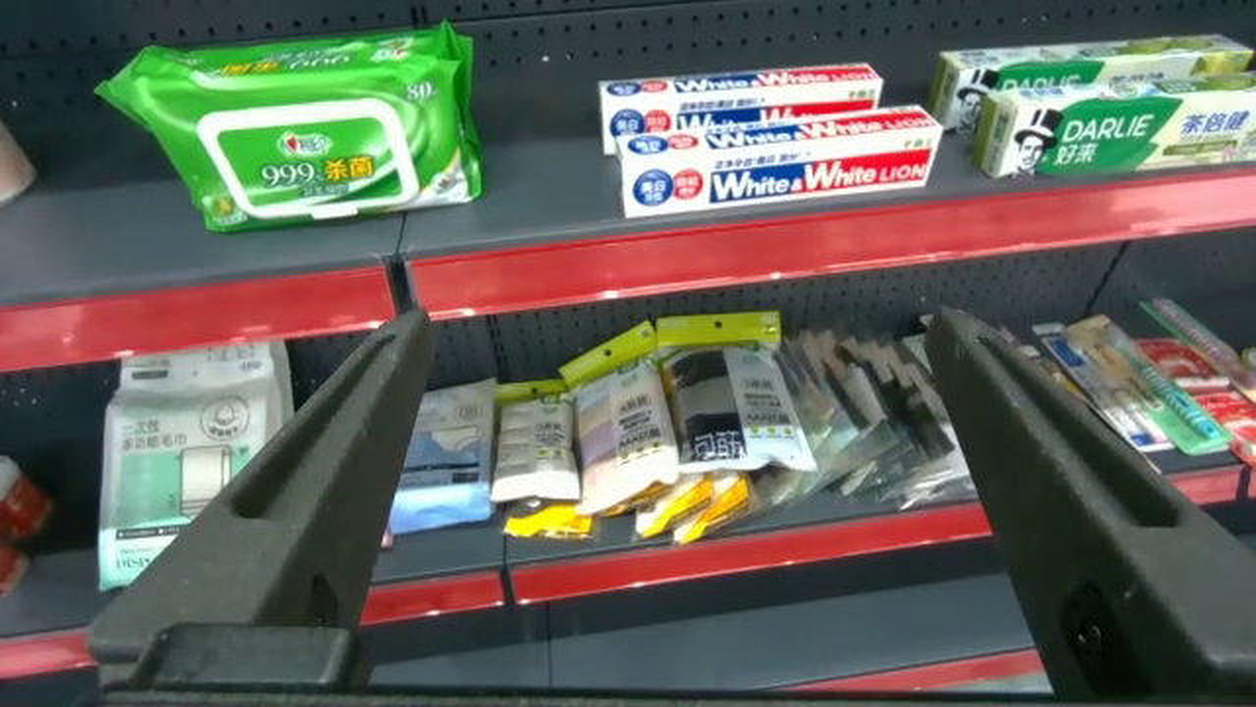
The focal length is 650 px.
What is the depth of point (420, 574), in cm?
71.0
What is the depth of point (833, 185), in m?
0.43
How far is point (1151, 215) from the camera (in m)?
0.45
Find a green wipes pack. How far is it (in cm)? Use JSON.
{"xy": [295, 128], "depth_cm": 38.9}
